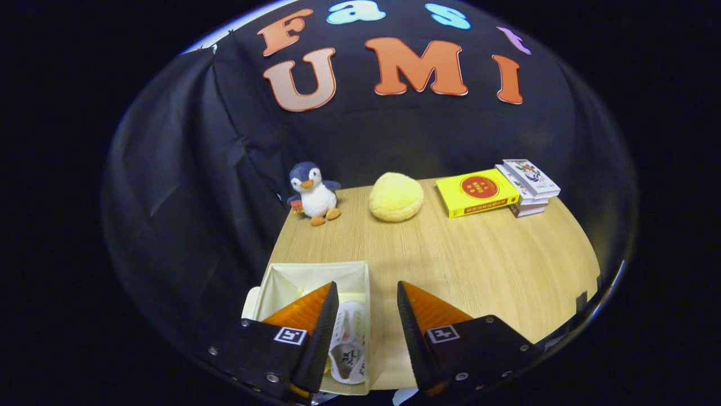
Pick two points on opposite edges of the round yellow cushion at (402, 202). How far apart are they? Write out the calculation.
Physical size ≈ 15.2 cm
Edge pixels: (372, 188), (419, 210)
Size in the image = √((419 − 372)² + (210 − 188)²) = 52 px
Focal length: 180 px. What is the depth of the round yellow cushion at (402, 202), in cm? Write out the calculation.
Depth = focal length × physical size / size in the image = 180 × 15.2 / 52 = 52.6 cm
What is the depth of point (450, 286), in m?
0.359
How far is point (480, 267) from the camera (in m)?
0.374
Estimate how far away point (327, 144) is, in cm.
71.6
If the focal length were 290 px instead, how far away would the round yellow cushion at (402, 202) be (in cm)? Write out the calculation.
Depth = focal length × physical size / size in the image = 290 × 15.2 / 52 = 84.8 cm
